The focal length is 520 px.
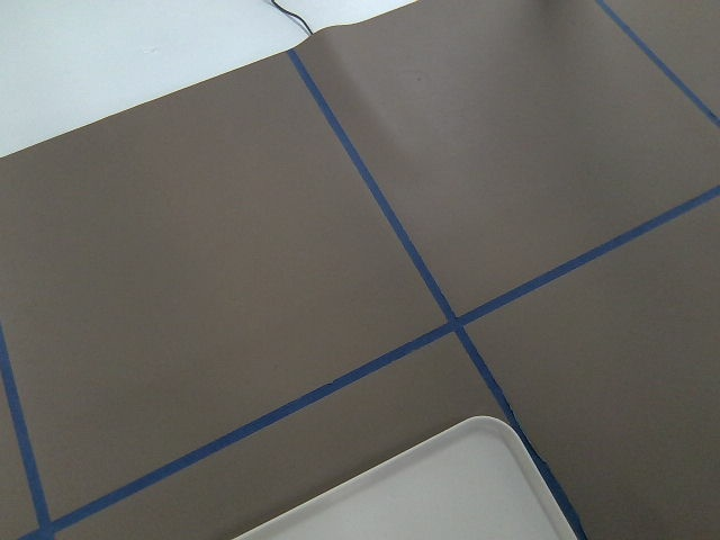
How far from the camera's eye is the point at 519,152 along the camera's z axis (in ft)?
1.93

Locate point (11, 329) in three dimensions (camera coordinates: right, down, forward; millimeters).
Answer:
(-339, 54, 507)

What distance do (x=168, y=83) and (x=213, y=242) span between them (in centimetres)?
34.5

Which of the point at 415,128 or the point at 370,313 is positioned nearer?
the point at 370,313

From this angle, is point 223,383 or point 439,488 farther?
point 223,383

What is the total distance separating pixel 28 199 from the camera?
0.56 meters

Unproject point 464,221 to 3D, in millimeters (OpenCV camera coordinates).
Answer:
(109, -55, 554)

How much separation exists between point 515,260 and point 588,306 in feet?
0.27

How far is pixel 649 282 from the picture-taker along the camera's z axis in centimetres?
52.6

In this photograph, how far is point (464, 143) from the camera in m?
0.59

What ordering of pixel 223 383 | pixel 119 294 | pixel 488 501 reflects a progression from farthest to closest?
pixel 119 294
pixel 223 383
pixel 488 501

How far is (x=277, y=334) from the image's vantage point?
505 millimetres

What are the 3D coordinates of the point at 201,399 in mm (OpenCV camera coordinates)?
(-146, 117, 481)

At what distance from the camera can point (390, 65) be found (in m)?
0.64

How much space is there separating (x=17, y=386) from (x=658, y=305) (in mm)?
619

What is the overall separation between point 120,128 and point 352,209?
286 mm

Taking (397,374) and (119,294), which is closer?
(397,374)

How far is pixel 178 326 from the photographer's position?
50.8cm

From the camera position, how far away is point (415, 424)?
472mm

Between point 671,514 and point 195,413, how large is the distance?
42.3cm

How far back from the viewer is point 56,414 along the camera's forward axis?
0.47 meters

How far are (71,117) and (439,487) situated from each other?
0.68m

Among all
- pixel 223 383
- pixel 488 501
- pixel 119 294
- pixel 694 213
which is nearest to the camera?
pixel 488 501
